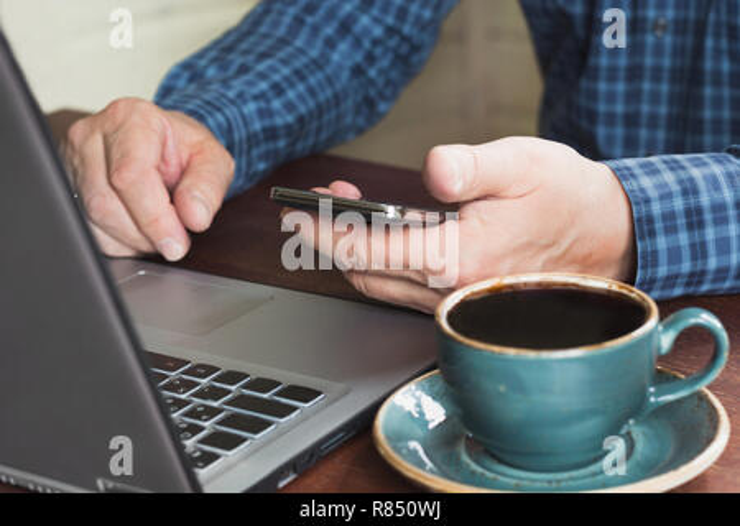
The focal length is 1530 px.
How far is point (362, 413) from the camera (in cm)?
79.6
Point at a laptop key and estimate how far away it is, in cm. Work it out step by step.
Pixel: (262, 406)
Endpoints: (227, 400), (296, 411)
Size in the image = sqrt((296 - 227)^2 + (411 - 400)^2) = 70 px
Physical size ≈ 3.6 cm
Depth = focal length * physical size / size in the image = 1530 * 3.6 / 70 = 78.7 cm
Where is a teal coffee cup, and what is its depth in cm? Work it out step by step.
Pixel: (561, 364)
Endpoints: (443, 370), (726, 354)
Size in the image = sqrt((726 - 443)^2 + (370 - 354)^2) = 283 px
Physical size ≈ 13.3 cm
Depth = focal length * physical size / size in the image = 1530 * 13.3 / 283 = 71.9 cm
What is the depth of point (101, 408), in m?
0.676
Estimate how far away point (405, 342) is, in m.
0.874
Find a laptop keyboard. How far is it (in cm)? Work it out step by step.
Pixel: (224, 406)
Endpoints: (165, 400), (323, 398)
Size in the image = sqrt((323 - 165)^2 + (400 - 398)^2) = 158 px
Physical size ≈ 8.2 cm
Depth = focal length * physical size / size in the image = 1530 * 8.2 / 158 = 79.4 cm
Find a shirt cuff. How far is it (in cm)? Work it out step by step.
Pixel: (219, 125)
Endpoints: (186, 89), (260, 175)
Size in the image = sqrt((260 - 186)^2 + (175 - 89)^2) = 113 px
Physical size ≈ 9.4 cm
Depth = focal length * physical size / size in the image = 1530 * 9.4 / 113 = 127.3 cm
